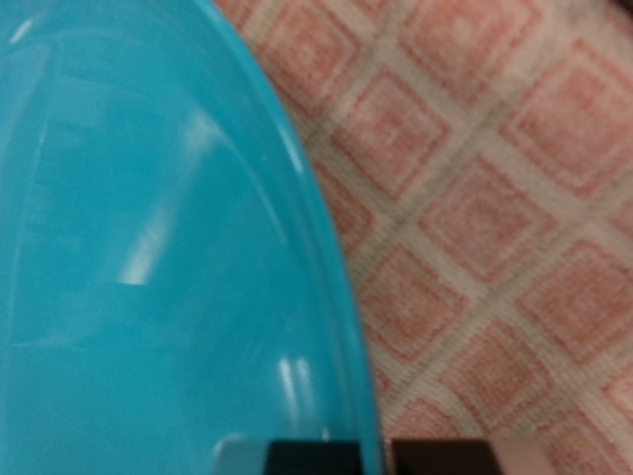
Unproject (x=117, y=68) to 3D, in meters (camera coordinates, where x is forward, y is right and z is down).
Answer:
(0.124, -0.042, -0.034)

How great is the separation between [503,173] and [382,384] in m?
0.048

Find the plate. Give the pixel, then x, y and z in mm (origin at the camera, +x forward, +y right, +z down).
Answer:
(159, 258), at (128, -35, 5)

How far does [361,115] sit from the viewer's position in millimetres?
111

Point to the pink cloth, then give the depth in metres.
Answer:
[495,218], 0.105 metres

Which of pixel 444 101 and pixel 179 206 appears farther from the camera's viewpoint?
pixel 179 206

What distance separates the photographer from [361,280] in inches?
4.60

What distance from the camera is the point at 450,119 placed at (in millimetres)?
103

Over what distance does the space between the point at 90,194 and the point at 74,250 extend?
14mm

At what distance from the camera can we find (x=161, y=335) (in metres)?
0.130

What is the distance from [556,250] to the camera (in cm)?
10.2

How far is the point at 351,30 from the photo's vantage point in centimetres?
10.8

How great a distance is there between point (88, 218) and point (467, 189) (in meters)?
0.082

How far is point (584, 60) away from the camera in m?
0.090

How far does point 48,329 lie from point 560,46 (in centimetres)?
12.2

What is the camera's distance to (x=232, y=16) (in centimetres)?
11.7

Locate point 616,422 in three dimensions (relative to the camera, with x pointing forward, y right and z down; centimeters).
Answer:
(10.5, 5.0, 3.2)

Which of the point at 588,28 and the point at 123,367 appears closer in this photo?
the point at 588,28
